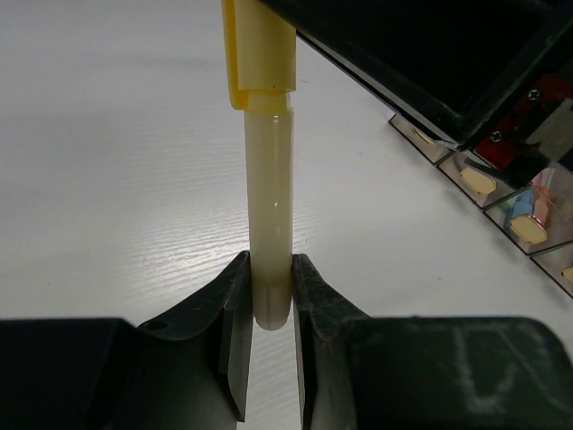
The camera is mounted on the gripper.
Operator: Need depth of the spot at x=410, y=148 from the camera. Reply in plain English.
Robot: That's 42.2 centimetres.
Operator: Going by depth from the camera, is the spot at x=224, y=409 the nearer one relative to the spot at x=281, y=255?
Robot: yes
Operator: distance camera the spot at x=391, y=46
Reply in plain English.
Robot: 7.3 centimetres or so.
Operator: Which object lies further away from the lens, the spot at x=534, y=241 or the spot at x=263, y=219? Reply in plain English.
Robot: The spot at x=534, y=241, I'd say.
